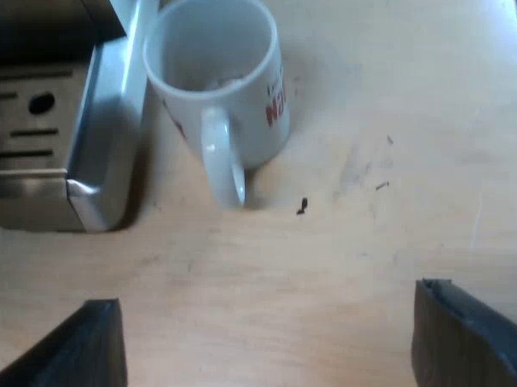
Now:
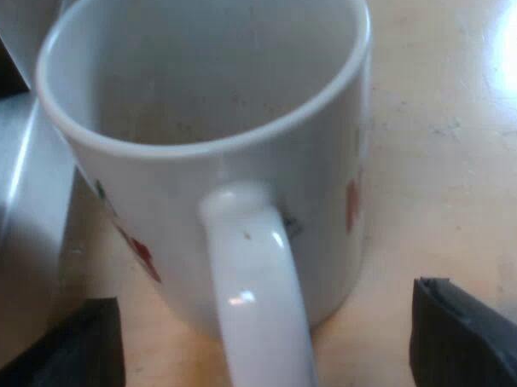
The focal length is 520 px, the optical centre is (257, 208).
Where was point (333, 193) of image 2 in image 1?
[258, 111]
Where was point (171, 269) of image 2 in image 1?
[191, 133]
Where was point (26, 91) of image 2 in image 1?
[125, 35]
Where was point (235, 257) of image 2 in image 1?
[210, 135]
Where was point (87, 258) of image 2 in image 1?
[152, 120]
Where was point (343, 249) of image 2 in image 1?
[268, 133]
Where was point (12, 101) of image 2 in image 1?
[120, 37]
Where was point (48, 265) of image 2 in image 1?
[136, 123]
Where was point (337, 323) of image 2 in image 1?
[268, 166]
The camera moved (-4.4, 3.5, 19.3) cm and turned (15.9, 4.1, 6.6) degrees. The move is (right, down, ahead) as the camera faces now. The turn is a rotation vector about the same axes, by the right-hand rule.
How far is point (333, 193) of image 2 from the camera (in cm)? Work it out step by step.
Same point in image 1: (258, 111)
Lens distortion: small
Without the rotation = (258, 111) rotated by (-15.9, -4.1, -6.6) degrees = (218, 259)
Disparity in x = 218 - 333 = -115 px
Pixels from centre = 218 - 257 = -39 px
Depth = (focal length * move right - pixels from centre * move ahead) / disparity = (520 * (-4.4) - (-39) * 19.3) / (-115) = (-2288 - (-752.7)) / (-115) = -1535.3 / (-115) = 13.4 cm
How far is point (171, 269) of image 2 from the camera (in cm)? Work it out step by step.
Same point in image 1: (191, 133)
Lens distortion: small
Without the rotation = (191, 133) rotated by (-15.9, -4.1, -6.6) degrees = (153, 288)
Disparity in y = 288 - 269 = 19 px
Pixels from centre = 288 - 208 = 80 px
Depth = (focal length * move down - pixels from centre * move ahead) / disparity = (520 * 3.5 - 80 * 19.3) / 19 = (1820 - 1544) / 19 = 276 / 19 = 14.5 cm
